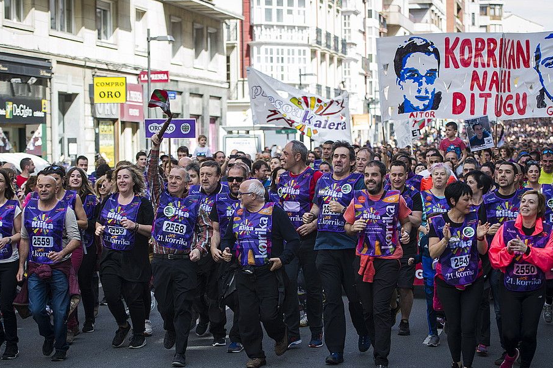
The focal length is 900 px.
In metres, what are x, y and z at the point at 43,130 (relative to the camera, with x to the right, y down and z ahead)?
(-6.97, -1.61, 26.99)

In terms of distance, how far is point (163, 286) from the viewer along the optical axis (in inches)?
342

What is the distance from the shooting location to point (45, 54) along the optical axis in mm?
26782

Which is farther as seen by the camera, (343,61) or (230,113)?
(343,61)

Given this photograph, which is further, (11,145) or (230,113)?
(230,113)

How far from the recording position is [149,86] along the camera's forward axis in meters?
28.6

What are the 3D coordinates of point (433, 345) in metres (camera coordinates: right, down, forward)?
(1.59, 1.64, 9.21)

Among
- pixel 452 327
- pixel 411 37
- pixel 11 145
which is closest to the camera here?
pixel 452 327

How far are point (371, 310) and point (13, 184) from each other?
151 inches

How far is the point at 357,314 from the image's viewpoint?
8.64 m

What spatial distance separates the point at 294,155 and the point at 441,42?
787 centimetres

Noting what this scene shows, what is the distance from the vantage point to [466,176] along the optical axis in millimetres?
8604

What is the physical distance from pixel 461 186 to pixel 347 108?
38.4 ft

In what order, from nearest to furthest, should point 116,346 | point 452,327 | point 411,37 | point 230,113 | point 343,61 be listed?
point 452,327
point 116,346
point 411,37
point 230,113
point 343,61

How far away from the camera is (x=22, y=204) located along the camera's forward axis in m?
11.0

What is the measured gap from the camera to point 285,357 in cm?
874

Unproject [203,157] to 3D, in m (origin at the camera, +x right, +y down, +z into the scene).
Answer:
(-1.13, -0.41, 14.08)

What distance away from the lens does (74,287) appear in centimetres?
881

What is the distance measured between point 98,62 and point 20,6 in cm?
433

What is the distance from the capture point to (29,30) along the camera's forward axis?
85.1 feet

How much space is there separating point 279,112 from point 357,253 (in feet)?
36.8

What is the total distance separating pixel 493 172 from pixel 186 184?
452cm

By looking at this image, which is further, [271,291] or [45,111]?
[45,111]
